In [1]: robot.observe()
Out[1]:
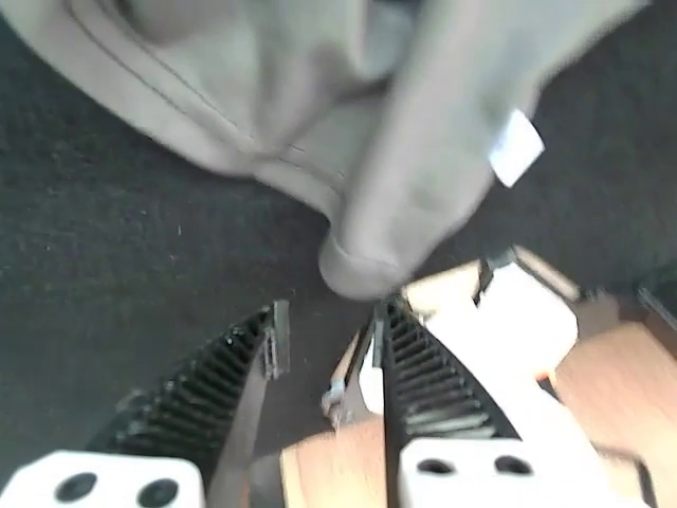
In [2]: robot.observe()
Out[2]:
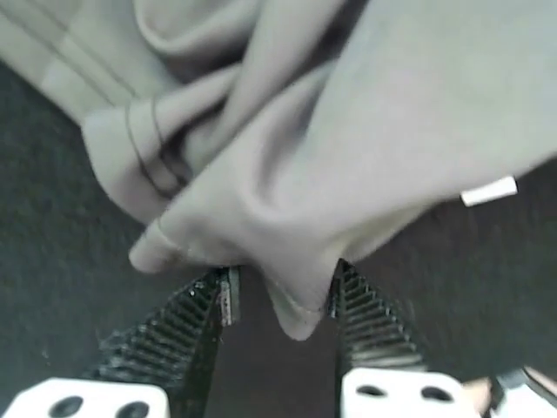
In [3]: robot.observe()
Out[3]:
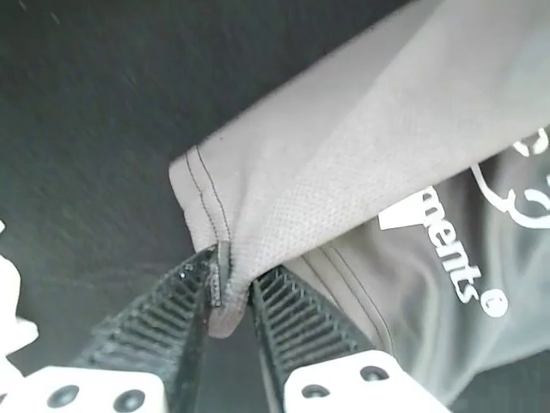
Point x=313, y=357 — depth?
85 mm.
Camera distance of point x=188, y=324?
93 mm.
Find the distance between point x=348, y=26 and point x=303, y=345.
148 mm.
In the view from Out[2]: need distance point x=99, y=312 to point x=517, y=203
170 mm.
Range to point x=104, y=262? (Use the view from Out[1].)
181 mm.
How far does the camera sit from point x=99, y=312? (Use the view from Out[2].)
169 mm.
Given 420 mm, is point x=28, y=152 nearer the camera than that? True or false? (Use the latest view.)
True.
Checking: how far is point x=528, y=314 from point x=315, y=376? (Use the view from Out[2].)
92 mm.
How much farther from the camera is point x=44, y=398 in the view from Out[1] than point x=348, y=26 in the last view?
35 mm.
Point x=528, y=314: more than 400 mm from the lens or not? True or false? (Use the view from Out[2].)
False.
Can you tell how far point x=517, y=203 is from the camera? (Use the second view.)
144 mm.
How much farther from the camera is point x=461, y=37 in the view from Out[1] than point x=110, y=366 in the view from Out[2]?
46 mm.
